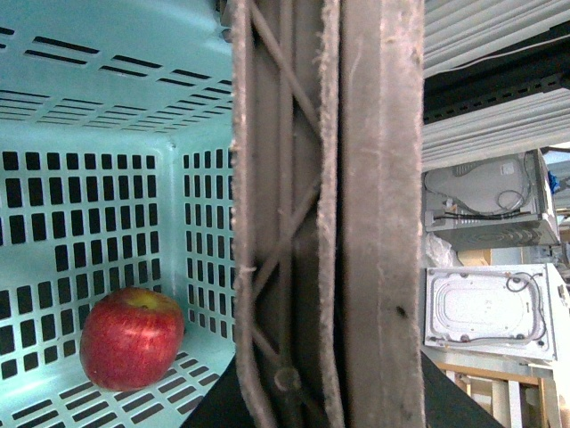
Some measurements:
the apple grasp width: 7 cm
